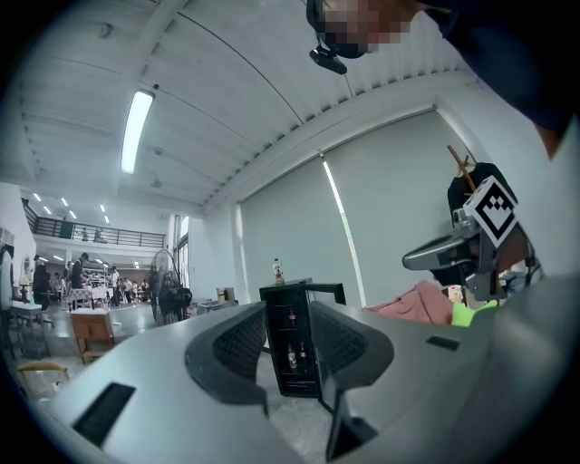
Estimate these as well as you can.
### Estimate the distance from the camera to the fridge @ (293,349). Write numbers in words.
One hundred one centimetres.

### Looking at this photo, what's the depth of pixel (193,125)? Write numbers in words.
One hundred twenty-nine centimetres.

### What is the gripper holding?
Nothing

### At what distance from the camera does pixel (194,138) appear? Write numbers in words.
One hundred forty-seven centimetres.

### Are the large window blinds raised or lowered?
Lowered

### Which would the camera see as farther away: pixel (298,342) or pixel (399,212)?
Pixel (399,212).

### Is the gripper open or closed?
Open

